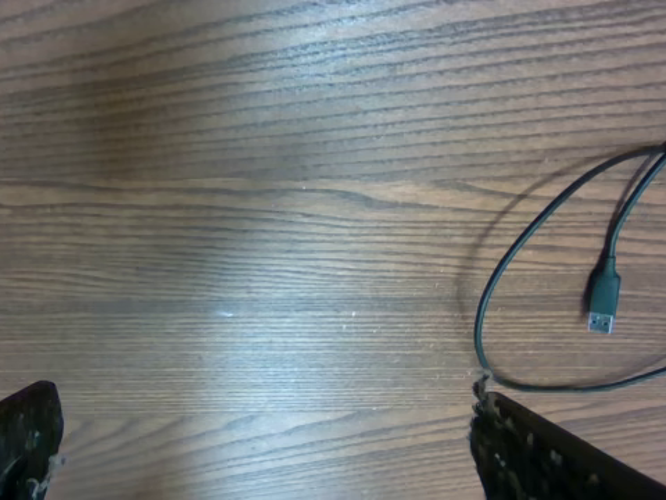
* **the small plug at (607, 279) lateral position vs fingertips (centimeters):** 21 right
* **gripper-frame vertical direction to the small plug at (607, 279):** down
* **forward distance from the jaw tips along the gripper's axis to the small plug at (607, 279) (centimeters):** 17
